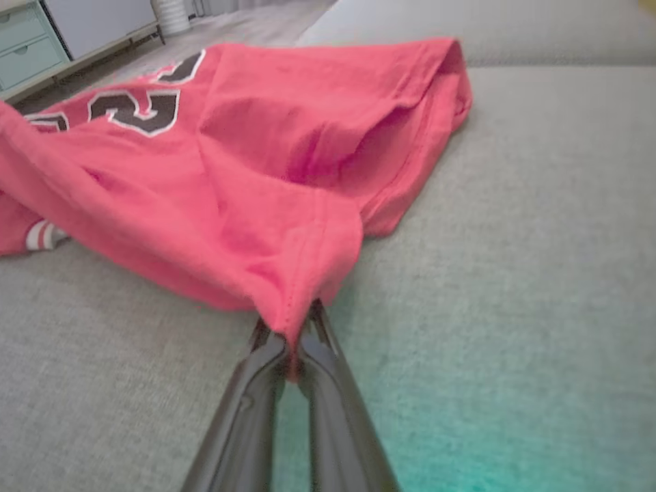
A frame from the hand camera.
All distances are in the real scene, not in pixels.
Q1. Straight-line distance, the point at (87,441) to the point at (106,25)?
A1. That's roughly 278.7 cm.

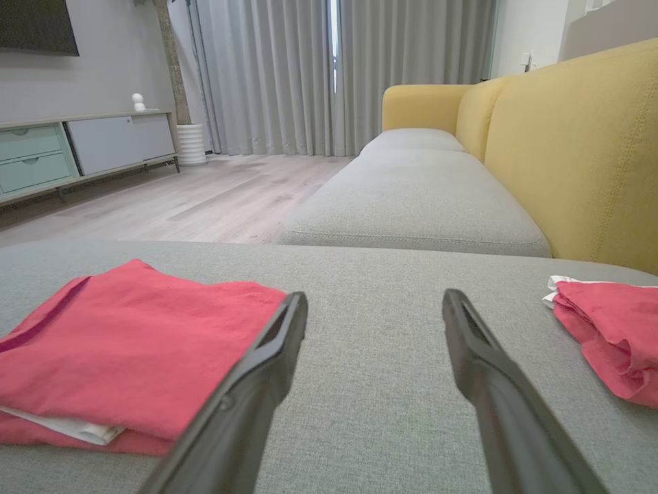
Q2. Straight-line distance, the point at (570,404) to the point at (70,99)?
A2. That's roughly 311.3 cm.

